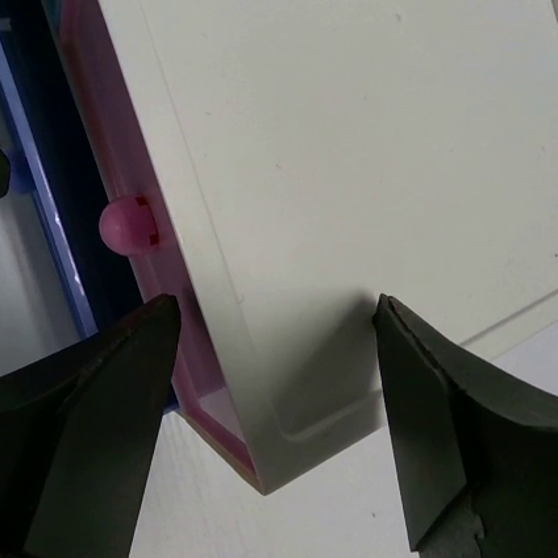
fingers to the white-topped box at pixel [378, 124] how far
About 6.1 centimetres.
